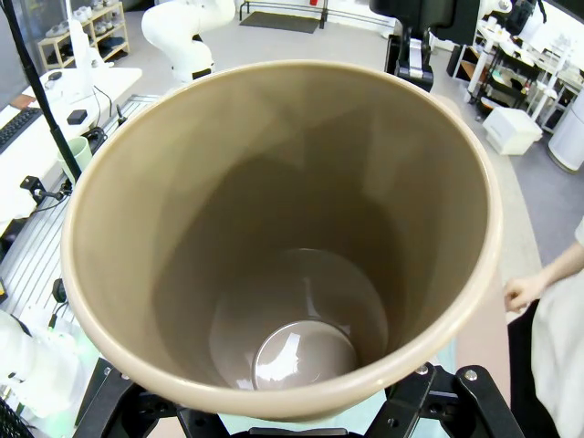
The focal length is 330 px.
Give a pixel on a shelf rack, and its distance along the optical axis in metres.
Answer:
(92,22), 2.210 metres

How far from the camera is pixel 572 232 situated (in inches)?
73.62

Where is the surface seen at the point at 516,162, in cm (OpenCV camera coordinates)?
(184.4, -53.8, 226.1)

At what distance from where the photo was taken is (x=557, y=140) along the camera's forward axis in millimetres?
2280

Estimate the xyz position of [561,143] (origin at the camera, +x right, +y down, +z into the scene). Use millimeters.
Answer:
(2465, -773, 2239)

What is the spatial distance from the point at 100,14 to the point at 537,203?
404.1cm

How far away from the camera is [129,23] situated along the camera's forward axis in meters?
3.472

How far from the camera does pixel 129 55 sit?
2.817m

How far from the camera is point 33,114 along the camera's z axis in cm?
86.1

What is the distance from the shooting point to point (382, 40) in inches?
136.66

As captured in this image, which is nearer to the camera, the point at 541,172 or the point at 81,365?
the point at 81,365

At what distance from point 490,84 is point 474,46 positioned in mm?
532

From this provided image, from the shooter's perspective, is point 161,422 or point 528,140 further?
point 528,140

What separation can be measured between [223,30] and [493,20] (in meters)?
2.997

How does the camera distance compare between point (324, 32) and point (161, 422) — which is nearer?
point (161, 422)

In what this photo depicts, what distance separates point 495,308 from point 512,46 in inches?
112.37

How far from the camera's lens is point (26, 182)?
0.682 meters

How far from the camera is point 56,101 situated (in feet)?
3.029
